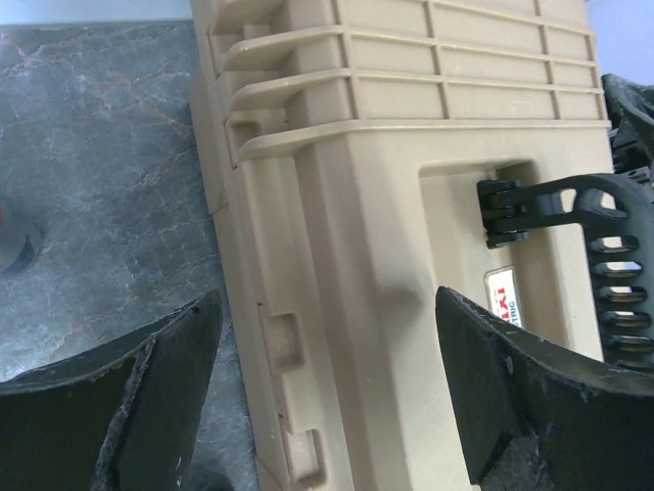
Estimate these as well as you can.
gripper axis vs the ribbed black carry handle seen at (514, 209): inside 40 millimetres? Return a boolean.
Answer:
False
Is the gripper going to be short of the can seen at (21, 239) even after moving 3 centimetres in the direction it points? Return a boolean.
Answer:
True
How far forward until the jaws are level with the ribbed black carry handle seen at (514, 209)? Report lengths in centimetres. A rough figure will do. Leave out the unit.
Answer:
6
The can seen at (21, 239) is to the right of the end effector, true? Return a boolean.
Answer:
False
